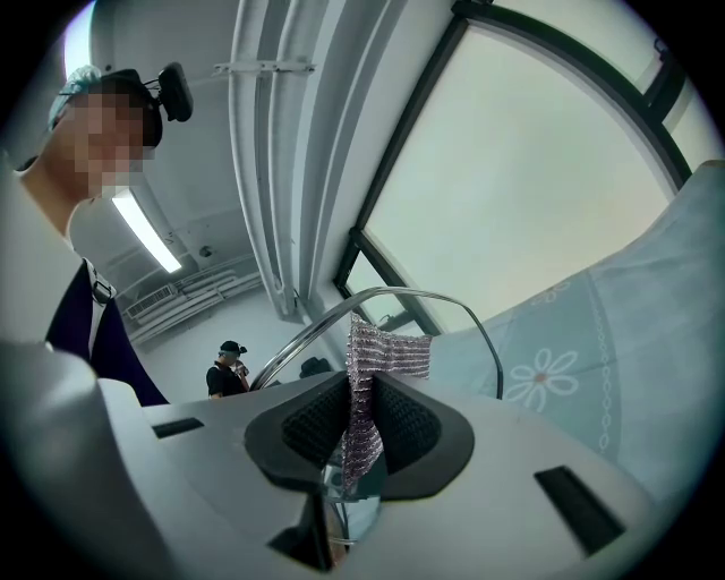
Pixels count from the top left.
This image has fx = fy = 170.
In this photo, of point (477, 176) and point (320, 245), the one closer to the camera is point (477, 176).
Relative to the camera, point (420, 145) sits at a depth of 31.5 inches.
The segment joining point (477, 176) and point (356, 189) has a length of 30.8 inches.
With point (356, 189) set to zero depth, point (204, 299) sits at 48.8 inches.
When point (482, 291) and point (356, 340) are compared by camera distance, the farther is point (482, 291).
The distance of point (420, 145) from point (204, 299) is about 141.4 inches.
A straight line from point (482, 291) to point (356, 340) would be 43.8 inches long.
